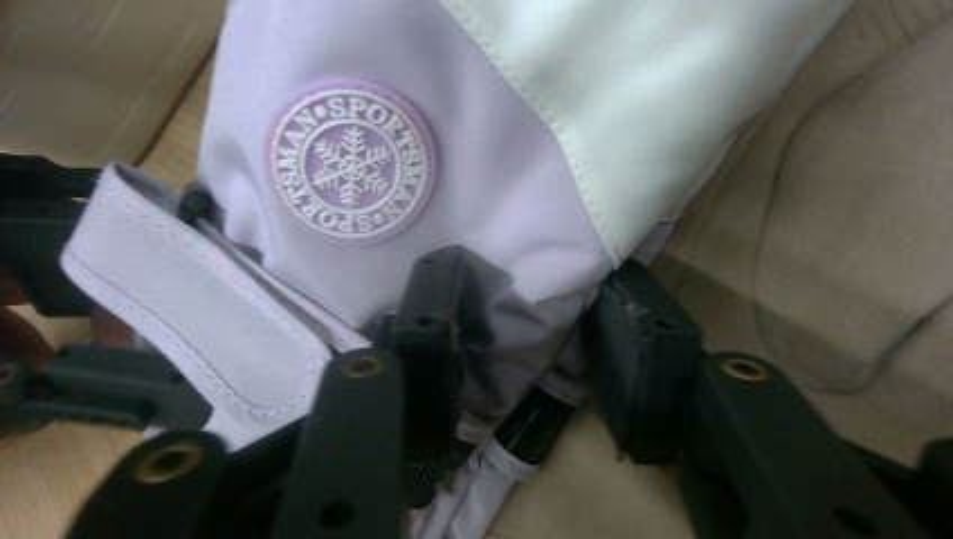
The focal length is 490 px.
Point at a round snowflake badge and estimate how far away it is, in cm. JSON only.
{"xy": [351, 149], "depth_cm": 8.8}
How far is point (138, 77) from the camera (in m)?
0.213
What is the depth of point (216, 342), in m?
0.099
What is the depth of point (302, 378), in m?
0.096
